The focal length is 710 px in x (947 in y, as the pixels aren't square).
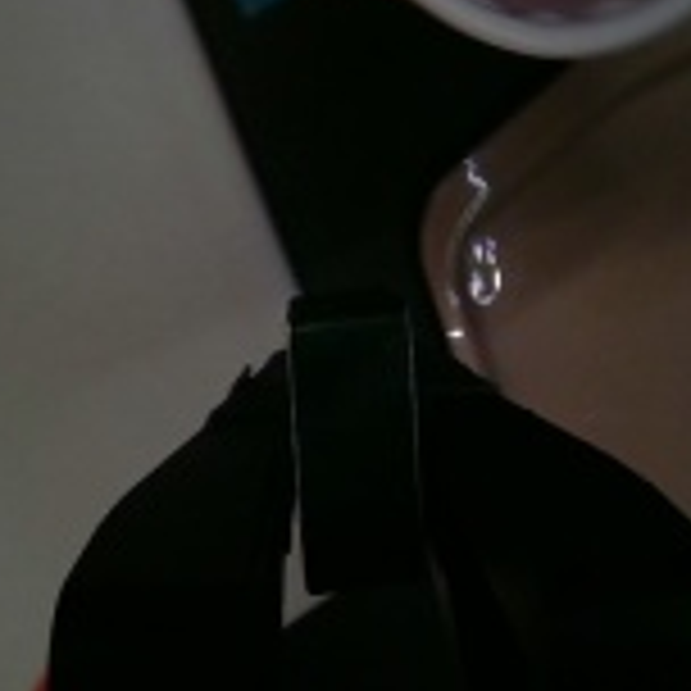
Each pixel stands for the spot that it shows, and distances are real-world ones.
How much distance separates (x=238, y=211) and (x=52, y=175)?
0.054 m

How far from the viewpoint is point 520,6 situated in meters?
0.136

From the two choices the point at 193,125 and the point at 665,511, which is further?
the point at 193,125

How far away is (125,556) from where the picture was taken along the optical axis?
0.258ft

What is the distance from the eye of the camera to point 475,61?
0.213 meters

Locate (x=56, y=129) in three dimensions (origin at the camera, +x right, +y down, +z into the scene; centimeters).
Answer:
(-8.2, -4.6, 19.6)

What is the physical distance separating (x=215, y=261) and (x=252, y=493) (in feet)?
0.415

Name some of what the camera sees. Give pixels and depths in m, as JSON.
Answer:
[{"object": "pink tray", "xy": [684, 179], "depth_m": 0.230}]

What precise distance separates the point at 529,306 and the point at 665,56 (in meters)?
0.069

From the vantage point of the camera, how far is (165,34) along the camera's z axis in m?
0.197

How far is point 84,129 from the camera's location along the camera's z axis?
198mm

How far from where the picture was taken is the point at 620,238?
0.230 metres

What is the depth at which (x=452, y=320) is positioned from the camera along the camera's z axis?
219mm

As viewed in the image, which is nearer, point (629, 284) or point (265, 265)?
point (265, 265)

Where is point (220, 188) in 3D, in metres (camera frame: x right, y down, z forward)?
(-0.037, -0.035, 0.207)

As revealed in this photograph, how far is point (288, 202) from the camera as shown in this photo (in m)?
0.211

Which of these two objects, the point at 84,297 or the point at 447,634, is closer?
the point at 84,297

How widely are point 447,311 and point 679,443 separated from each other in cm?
9.4
